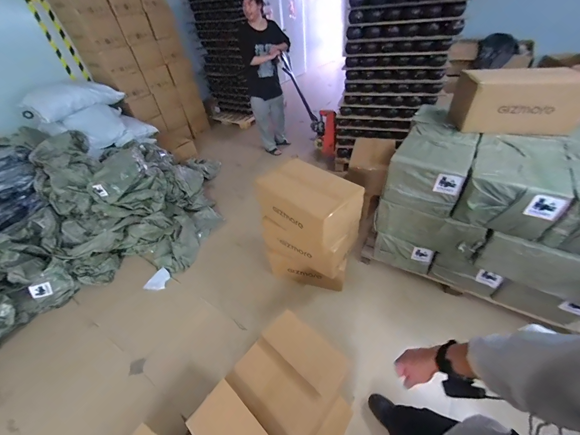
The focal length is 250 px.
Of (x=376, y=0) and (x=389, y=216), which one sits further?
(x=376, y=0)

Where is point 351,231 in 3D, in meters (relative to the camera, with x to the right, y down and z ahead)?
(0.339, 0.080, 1.367)

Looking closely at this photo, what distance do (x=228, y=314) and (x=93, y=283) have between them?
44.54 inches

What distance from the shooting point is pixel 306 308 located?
5.766ft

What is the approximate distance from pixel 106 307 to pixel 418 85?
3226mm

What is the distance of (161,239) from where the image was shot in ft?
7.34

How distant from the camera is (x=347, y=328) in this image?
5.639ft

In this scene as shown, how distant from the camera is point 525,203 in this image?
104.8cm

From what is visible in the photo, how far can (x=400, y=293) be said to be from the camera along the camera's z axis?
1782 millimetres

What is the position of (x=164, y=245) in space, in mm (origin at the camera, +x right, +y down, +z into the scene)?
(-1071, 241, 2096)

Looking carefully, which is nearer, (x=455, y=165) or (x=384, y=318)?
(x=455, y=165)

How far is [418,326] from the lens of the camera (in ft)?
5.53

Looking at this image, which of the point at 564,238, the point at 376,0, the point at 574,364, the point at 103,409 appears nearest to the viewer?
the point at 574,364

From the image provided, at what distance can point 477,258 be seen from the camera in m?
1.32

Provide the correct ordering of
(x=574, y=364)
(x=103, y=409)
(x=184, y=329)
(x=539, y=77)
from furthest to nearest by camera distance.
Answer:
(x=184, y=329) → (x=103, y=409) → (x=539, y=77) → (x=574, y=364)

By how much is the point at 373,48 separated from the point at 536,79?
1.44m

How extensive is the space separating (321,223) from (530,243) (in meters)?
0.96

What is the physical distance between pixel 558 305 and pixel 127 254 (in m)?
2.90

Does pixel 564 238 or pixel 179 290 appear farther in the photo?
pixel 179 290

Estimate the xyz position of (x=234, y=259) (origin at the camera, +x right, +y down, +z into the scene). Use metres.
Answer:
(-0.504, 0.381, 2.242)

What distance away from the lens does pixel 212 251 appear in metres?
2.21

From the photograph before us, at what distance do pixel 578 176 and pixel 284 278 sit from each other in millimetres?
1597

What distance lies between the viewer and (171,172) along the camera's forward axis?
2495 mm
